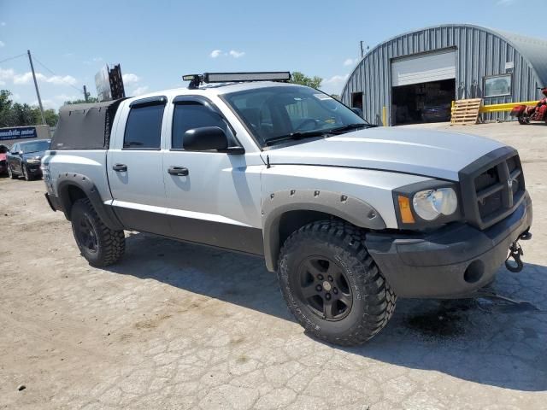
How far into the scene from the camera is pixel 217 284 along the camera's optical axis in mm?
4480

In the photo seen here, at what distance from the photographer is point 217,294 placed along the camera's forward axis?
4.26 m

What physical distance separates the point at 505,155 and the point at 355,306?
4.87 ft

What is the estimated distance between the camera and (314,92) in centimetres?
436

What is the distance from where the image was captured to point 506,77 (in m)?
20.4

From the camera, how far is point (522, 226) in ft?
10.0

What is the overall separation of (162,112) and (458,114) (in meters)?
20.8

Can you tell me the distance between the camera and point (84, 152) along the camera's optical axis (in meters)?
4.96

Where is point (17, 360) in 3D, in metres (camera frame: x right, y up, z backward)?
(-1.98, -1.20, -3.39)

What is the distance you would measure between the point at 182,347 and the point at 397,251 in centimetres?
178

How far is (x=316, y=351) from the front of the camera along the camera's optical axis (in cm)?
306

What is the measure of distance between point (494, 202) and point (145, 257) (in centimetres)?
415

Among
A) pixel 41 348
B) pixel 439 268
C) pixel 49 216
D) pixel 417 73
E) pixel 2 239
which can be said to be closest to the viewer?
pixel 439 268

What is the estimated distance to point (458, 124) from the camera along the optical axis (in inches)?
856

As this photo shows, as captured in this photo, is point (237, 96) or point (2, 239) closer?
point (237, 96)

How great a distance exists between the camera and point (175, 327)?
12.0 ft

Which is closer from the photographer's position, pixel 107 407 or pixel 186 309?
pixel 107 407

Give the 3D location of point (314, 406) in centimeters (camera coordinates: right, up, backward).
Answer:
(24, -115, -250)

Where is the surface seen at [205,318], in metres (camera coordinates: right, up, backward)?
(-0.59, -0.98, -3.77)

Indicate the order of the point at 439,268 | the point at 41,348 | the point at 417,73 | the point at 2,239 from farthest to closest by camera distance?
the point at 417,73
the point at 2,239
the point at 41,348
the point at 439,268

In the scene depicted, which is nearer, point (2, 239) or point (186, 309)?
point (186, 309)

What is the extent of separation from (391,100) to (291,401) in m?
24.1

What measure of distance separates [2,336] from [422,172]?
146 inches
